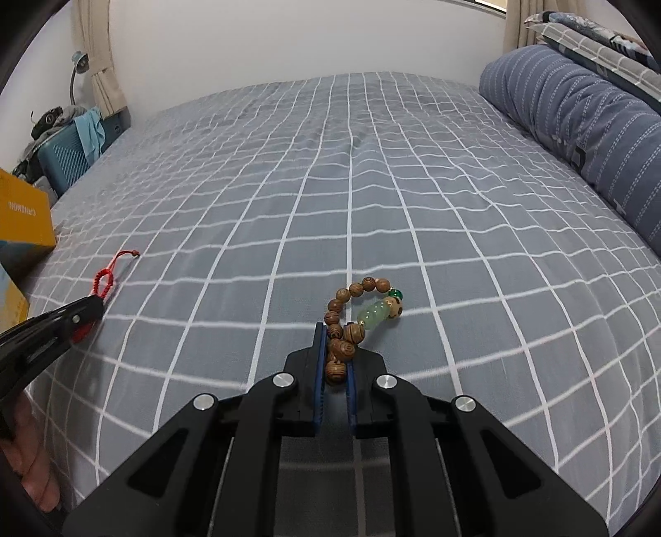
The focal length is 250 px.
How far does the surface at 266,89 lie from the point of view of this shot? 68.9 cm.
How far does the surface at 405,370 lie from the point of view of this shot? 11.2 cm.
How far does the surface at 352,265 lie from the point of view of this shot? 16.6 cm.
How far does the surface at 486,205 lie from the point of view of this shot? 22.0 cm.
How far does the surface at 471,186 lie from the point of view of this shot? 25.0 cm.
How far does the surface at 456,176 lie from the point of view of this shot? 27.2 cm.
